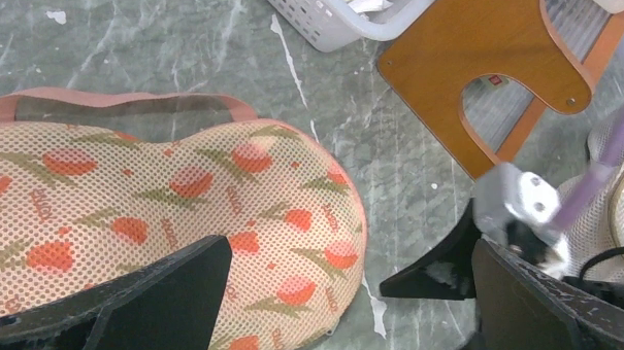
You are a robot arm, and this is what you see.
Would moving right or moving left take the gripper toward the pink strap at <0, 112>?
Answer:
Left.
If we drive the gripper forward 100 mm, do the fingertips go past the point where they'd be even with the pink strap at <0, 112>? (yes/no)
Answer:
No.
